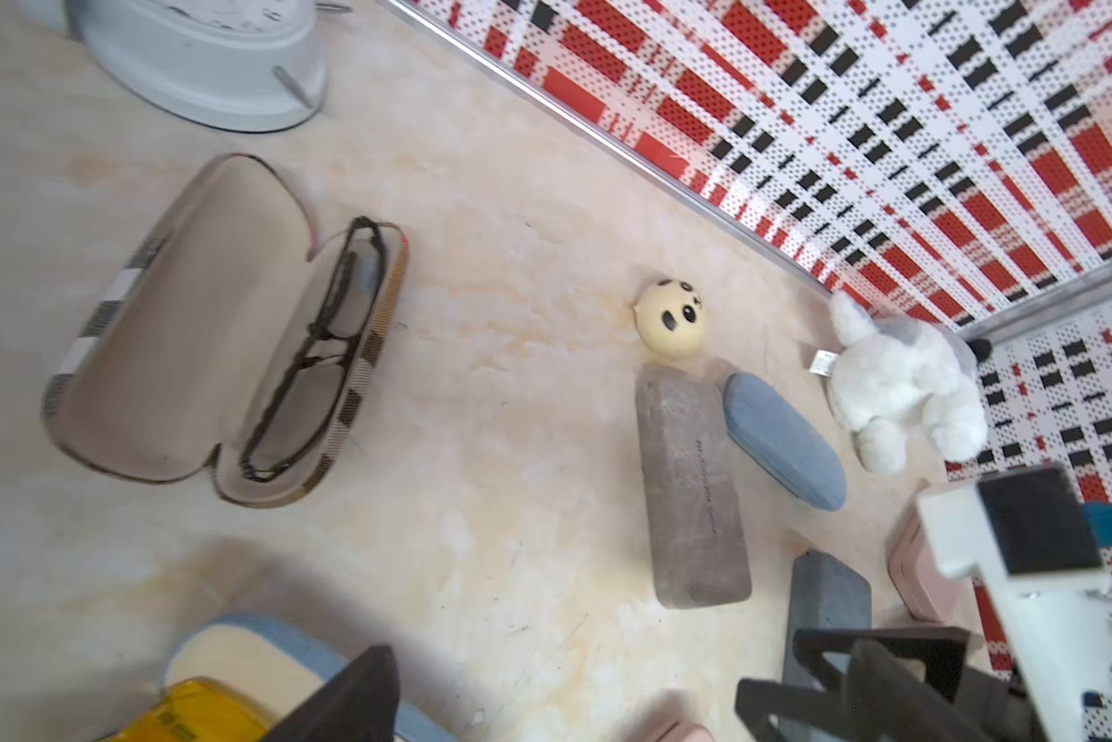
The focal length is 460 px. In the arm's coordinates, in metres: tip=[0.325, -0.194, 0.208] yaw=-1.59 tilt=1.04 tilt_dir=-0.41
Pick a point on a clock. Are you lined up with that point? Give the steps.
Clock: at (226, 61)
Spot straight below the gripper: (413, 655)
Error right in the picture ≈ -0.155 m
Error up in the picture ≈ 0.268 m
Picture right, in the arm's axes = (cos(yaw), sin(yaw)) = (cos(-1.59), sin(-1.59)) = (-0.019, -1.000)
Picture up, in the arm's axes = (-sin(yaw), cos(yaw)) = (1.000, -0.019)
Move = error right × picture right + error up × picture up = -0.155 × (-0.019, -1.000) + 0.268 × (1.000, -0.019) = (0.271, 0.150) m
Target = tip + move = (0.325, -0.194) + (0.271, 0.150) = (0.596, -0.044) m
Length of the move = √(0.271² + 0.150²) = 0.310 m
Lined up (within 0.02 m)? 0.310 ≥ 0.02, so no
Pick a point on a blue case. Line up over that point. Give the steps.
Blue case: at (770, 430)
Spot straight below the gripper: (413, 655)
Error right in the picture ≈ 0.260 m
Error up in the picture ≈ 0.165 m
Picture right, in the arm's axes = (cos(yaw), sin(yaw)) = (cos(-1.59), sin(-1.59)) = (-0.019, -1.000)
Picture up, in the arm's axes = (-sin(yaw), cos(yaw)) = (1.000, -0.019)
Move = error right × picture right + error up × picture up = 0.260 × (-0.019, -1.000) + 0.165 × (1.000, -0.019) = (0.160, -0.263) m
Target = tip + move = (0.325, -0.194) + (0.160, -0.263) = (0.485, -0.457) m
Length of the move = √(0.160² + (-0.263)²) = 0.308 m
Lined up already (within 0.02 m)? 0.308 ≥ 0.02, so no
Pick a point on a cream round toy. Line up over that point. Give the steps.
Cream round toy: at (669, 310)
Spot straight below the gripper: (413, 655)
Error right in the picture ≈ 0.147 m
Error up in the picture ≈ 0.239 m
Picture right, in the arm's axes = (cos(yaw), sin(yaw)) = (cos(-1.59), sin(-1.59)) = (-0.019, -1.000)
Picture up, in the arm's axes = (-sin(yaw), cos(yaw)) = (1.000, -0.019)
Move = error right × picture right + error up × picture up = 0.147 × (-0.019, -1.000) + 0.239 × (1.000, -0.019) = (0.236, -0.152) m
Target = tip + move = (0.325, -0.194) + (0.236, -0.152) = (0.561, -0.346) m
Length of the move = √(0.236² + (-0.152)²) = 0.281 m
Lined up already (within 0.02 m)? 0.281 ≥ 0.02, so no
